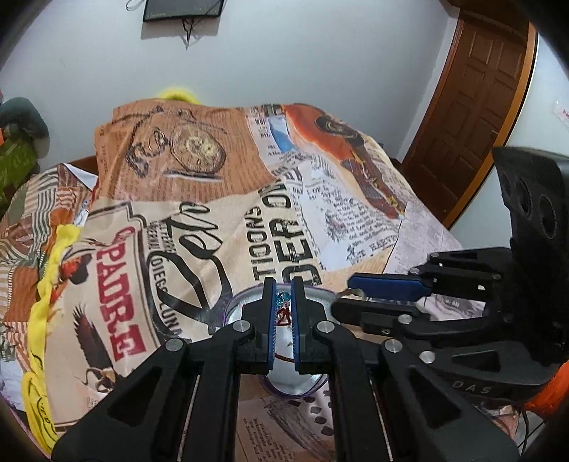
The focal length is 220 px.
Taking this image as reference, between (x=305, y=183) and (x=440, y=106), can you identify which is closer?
(x=305, y=183)

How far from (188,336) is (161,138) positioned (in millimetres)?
372

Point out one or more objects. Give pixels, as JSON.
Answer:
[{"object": "yellow cloth", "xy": [43, 302]}, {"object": "wooden door", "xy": [473, 92]}]

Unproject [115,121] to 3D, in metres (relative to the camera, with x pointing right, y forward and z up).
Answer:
(-0.352, 0.310, 0.224)

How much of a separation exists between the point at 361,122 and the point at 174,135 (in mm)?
1620

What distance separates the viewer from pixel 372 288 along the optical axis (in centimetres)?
13.7

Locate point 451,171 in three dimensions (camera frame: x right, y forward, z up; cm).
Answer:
(146.5, 145.9, 50.7)

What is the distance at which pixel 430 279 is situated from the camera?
12.1 cm

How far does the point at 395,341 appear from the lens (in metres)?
0.066

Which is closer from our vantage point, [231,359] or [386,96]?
[231,359]

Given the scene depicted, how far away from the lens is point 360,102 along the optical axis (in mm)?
1410

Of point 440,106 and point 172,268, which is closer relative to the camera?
point 172,268

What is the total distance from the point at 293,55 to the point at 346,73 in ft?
1.370

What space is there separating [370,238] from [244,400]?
0.768 ft

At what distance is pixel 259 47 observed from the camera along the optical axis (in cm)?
90.4

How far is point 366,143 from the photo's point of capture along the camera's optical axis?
604 mm

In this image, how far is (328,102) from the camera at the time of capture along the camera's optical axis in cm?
133.8

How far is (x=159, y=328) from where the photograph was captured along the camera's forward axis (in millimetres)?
154
